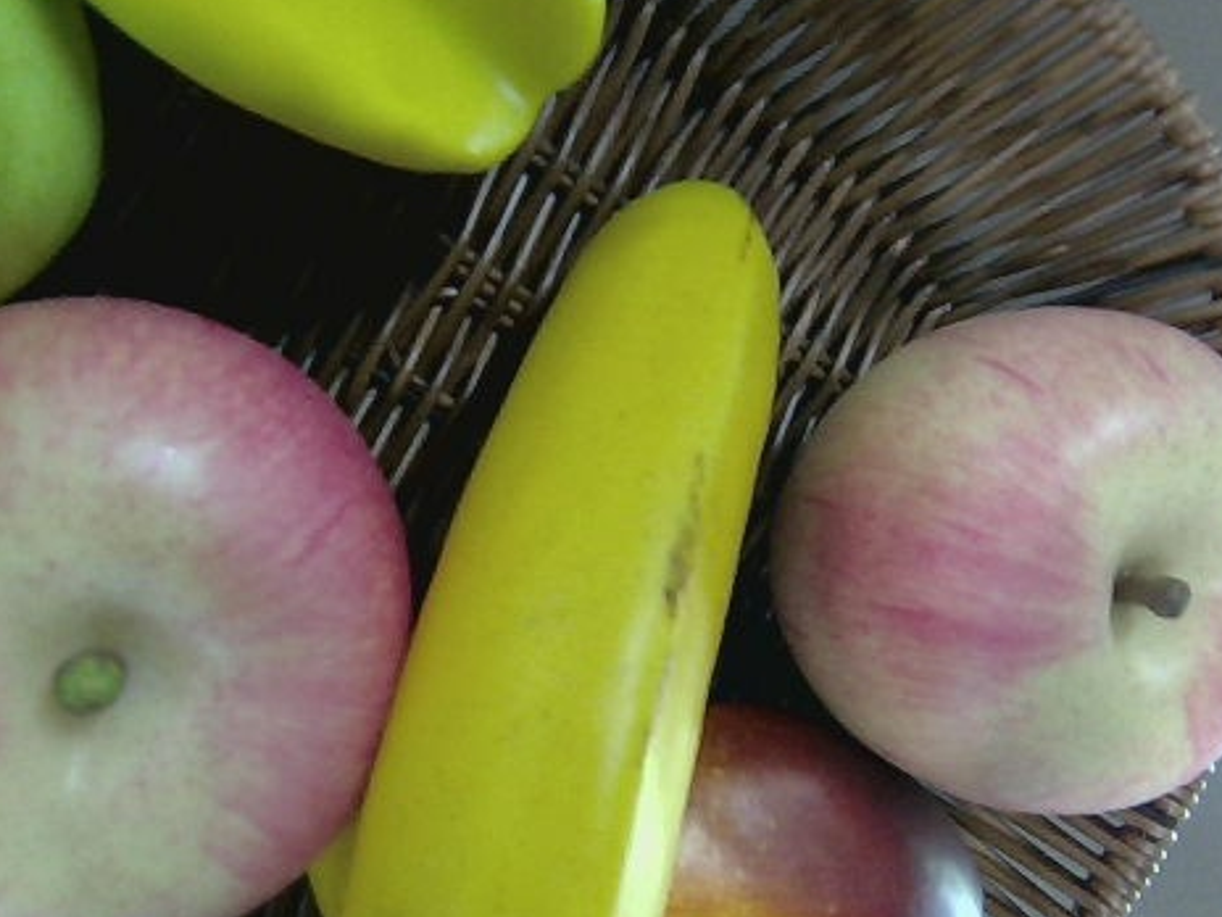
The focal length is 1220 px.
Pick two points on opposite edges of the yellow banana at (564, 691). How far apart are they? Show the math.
Actual size ≈ 3.8 cm
Opposite edges: (409, 661), (701, 719)
Size in the image = √((701 - 409)² + (719 - 661)²) = 298 px
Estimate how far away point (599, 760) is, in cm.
14.2
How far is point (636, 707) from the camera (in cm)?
14.5
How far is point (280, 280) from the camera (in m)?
0.203
